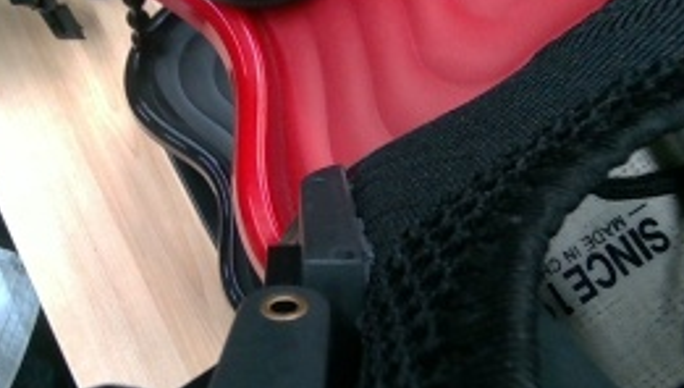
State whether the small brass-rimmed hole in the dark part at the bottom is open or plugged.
The brass-rimmed hole appears open.
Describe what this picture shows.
A close-up shows a glossy red tray-like object with a wavy rim beside a similar black one on a light wood surface, with black textured fabric, dark gripper parts and pale printed cloth in front.
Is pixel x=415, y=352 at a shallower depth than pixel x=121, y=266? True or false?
True.
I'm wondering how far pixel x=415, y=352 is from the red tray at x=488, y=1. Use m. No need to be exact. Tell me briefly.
Between the red tray at x=488, y=1 and pixel x=415, y=352, the distance is 0.17 m.
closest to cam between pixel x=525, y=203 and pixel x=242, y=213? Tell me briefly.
Weighing pixel x=525, y=203 against pixel x=242, y=213 for camera distance, the nearer is pixel x=525, y=203.
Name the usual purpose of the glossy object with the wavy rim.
Holding or carrying items
